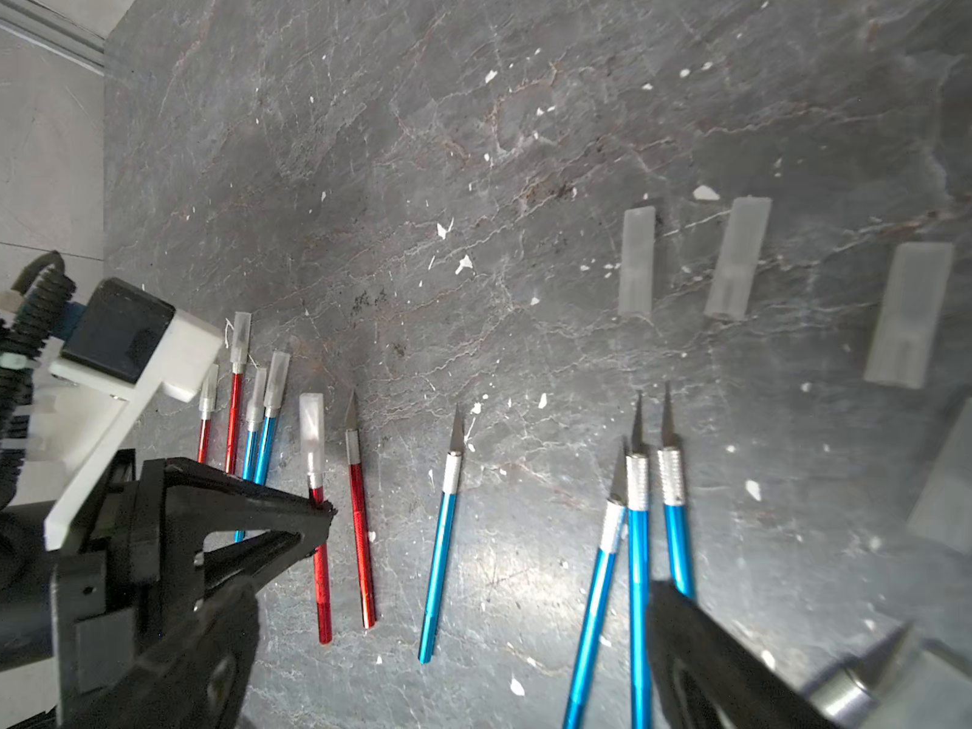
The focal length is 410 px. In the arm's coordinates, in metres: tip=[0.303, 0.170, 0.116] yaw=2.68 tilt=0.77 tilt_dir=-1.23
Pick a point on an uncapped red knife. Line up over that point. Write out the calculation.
Uncapped red knife: at (361, 537)
Spot straight below the gripper: (595, 496)
Offset right in the image ≈ -0.145 m
Offset up in the image ≈ -0.045 m
Image right, in the arm's axes = (cos(yaw), sin(yaw)) = (cos(2.68), sin(2.68)) = (-0.895, 0.445)
Image up, in the arm's axes = (-sin(yaw), cos(yaw)) = (-0.445, -0.895)
Move = offset right × image right + offset up × image up = -0.145 × (-0.895, 0.445) + (-0.045) × (-0.445, -0.895) = (0.150, -0.024) m
Goal = tip + move = (0.303, 0.170) + (0.150, -0.024) = (0.453, 0.146) m
Length of the move = √(0.150² + (-0.024)²) = 0.152 m
Lined up to begin with (within 0.02 m)? 0.152 ≥ 0.02, so no
